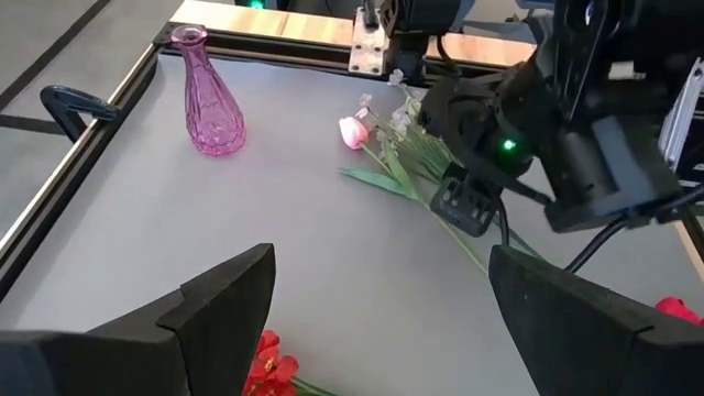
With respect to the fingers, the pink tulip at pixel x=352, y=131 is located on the left.
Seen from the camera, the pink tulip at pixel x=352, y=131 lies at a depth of forty-six centimetres.
